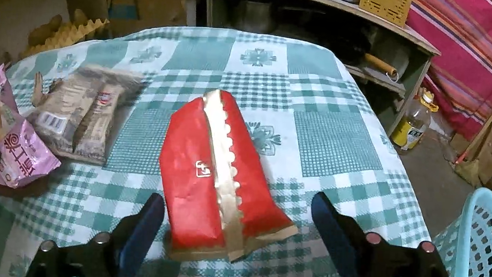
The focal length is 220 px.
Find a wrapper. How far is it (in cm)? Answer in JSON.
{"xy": [223, 212], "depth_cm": 10.5}
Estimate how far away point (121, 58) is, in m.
0.268
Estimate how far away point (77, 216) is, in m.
0.117
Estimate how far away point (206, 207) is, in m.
0.107
